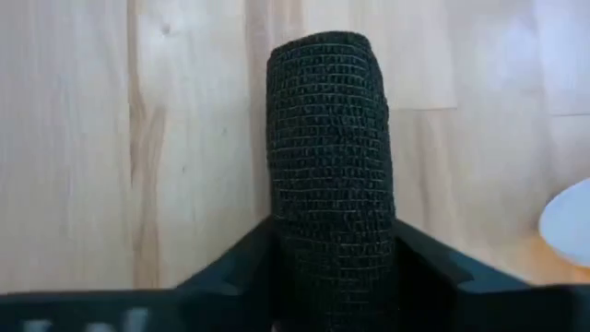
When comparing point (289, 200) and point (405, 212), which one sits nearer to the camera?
point (289, 200)

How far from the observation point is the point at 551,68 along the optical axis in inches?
5.73

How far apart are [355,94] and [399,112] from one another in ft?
0.193

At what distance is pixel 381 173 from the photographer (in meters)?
0.083

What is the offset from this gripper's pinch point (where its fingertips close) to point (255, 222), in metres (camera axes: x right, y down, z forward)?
(-0.027, 0.002, 0.009)

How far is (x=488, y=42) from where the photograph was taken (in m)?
0.143

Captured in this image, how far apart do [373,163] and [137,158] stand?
0.296 ft

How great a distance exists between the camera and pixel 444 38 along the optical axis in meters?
0.140

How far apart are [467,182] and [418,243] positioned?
7.3 cm

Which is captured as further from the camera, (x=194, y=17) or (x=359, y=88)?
(x=194, y=17)

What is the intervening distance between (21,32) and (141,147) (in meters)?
0.065

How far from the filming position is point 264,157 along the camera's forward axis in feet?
0.402

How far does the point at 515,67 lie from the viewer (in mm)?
143

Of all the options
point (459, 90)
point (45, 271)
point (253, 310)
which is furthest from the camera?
point (459, 90)

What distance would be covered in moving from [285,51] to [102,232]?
94 mm

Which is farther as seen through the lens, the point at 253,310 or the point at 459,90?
the point at 459,90

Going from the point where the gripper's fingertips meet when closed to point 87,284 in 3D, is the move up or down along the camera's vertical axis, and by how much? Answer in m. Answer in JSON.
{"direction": "down", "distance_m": 0.023}

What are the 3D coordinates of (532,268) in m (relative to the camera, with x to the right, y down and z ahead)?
(0.104, 0.044, 0.131)

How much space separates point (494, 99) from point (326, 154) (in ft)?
0.358

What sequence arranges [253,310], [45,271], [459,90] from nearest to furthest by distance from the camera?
[253,310] < [45,271] < [459,90]

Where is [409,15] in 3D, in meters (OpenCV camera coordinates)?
(0.053, -0.073, 0.140)

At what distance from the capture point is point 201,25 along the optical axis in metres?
0.126

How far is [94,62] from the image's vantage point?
0.118 meters

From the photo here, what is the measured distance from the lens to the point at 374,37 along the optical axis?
13.6 centimetres

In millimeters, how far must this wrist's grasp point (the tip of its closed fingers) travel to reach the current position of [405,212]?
40

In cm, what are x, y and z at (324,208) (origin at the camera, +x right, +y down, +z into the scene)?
(0.7, 1.0, 7.7)

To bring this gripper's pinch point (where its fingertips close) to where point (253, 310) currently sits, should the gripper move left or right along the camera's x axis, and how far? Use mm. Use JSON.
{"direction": "left", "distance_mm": 19}
